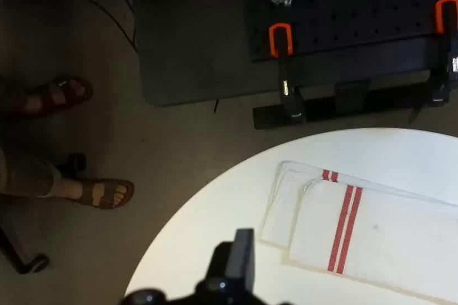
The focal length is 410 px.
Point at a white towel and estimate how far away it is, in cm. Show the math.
Location: (394, 240)
Endpoints: (386, 286), (407, 197)
Size in pixels = √((407 − 386)² + (286 − 197)²) = 91 px
Physical size ≈ 14.5 cm
Depth = focal length × physical size ÷ size in pixels = 410 × 14.5 ÷ 91 = 65.3 cm
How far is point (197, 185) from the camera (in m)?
1.690
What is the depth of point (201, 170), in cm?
168.3
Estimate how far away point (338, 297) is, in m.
0.669
